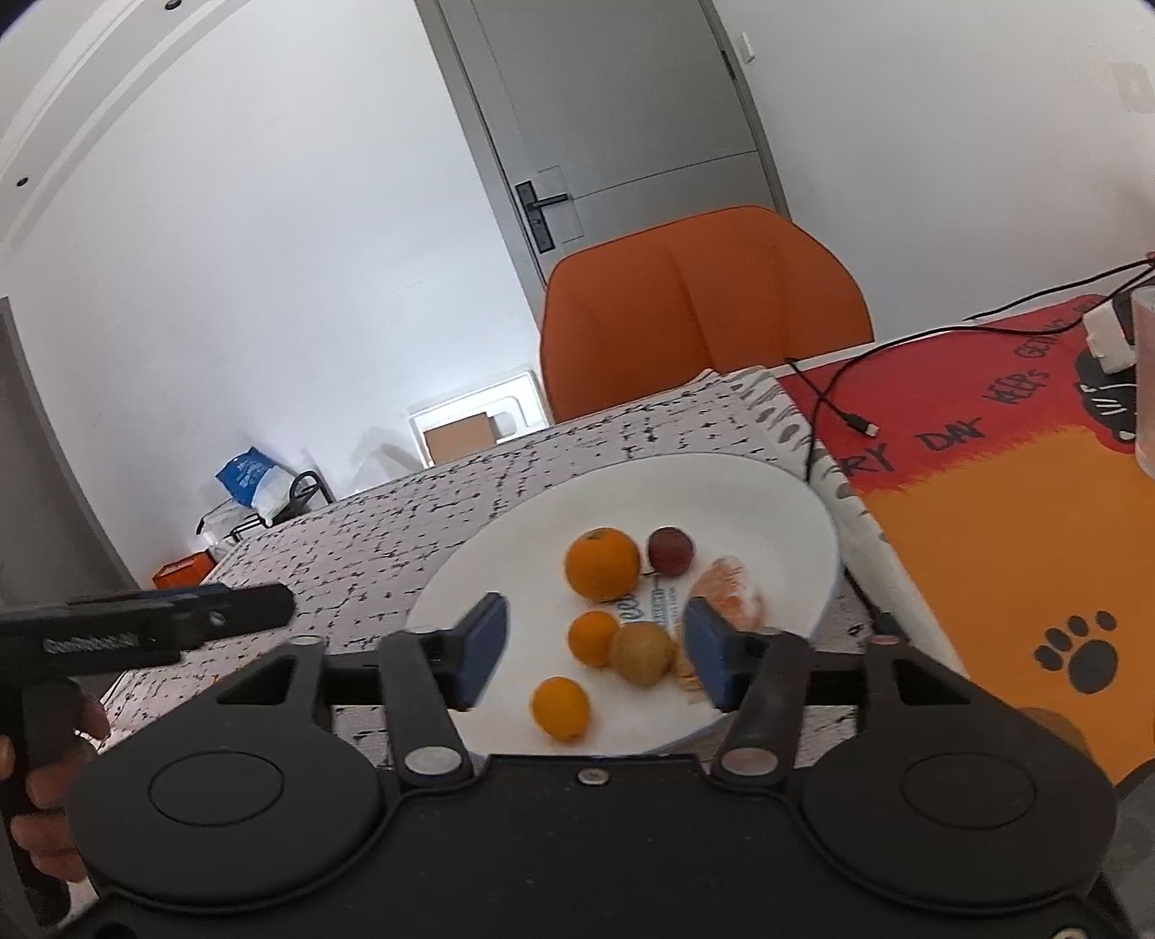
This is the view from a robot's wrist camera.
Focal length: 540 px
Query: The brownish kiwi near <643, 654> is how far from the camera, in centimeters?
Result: Estimated at 20.2 cm.
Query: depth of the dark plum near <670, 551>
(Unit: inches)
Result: I'd estimate 10.3 in.
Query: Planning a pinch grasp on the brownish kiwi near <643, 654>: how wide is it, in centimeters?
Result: 2.7 cm or so.
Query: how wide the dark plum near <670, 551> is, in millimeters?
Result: I'd estimate 24 mm.
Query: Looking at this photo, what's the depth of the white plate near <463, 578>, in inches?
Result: Around 11.2 in.
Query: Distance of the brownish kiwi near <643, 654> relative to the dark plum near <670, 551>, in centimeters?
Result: My estimate is 6.9 cm.
